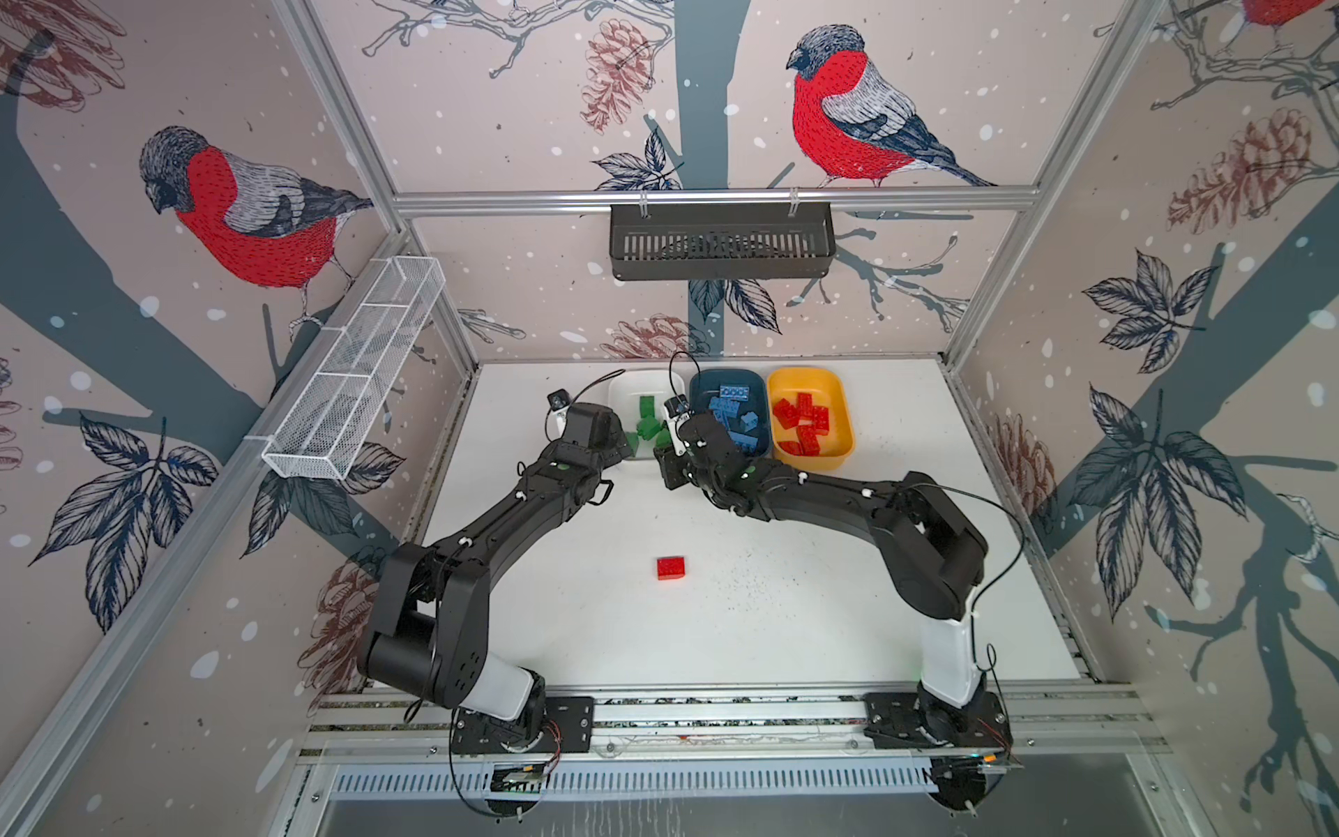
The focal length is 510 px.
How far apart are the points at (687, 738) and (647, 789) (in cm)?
8.2
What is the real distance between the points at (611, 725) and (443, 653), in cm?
43.1
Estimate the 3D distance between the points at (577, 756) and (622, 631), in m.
0.180
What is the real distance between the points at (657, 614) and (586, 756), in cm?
21.9
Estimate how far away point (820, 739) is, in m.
0.735
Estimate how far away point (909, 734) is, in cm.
73.3
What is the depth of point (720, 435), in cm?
70.4
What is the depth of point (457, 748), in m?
0.726
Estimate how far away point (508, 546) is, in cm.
51.6
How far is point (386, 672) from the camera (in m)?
0.441
